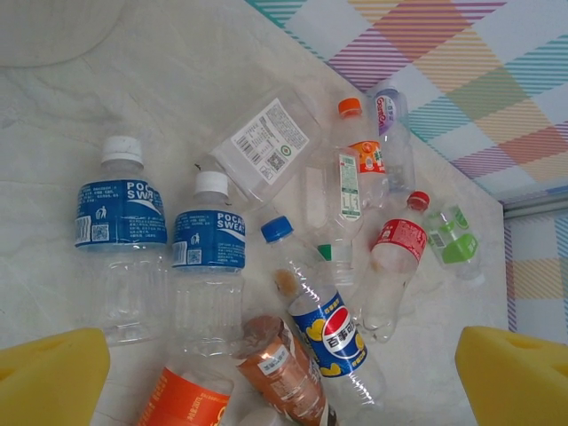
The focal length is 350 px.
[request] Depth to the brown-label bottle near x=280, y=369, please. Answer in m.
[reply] Estimated at 0.301 m.
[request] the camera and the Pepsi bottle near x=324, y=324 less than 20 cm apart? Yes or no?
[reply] No
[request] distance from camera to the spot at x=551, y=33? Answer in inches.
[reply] Somewhere near 17.1 in.
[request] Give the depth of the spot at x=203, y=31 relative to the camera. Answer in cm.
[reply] 40.0 cm, roughly.
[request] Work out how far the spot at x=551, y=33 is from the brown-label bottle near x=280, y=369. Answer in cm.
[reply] Roughly 51.5 cm.
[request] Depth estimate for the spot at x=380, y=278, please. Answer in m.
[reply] Maybe 0.430 m.
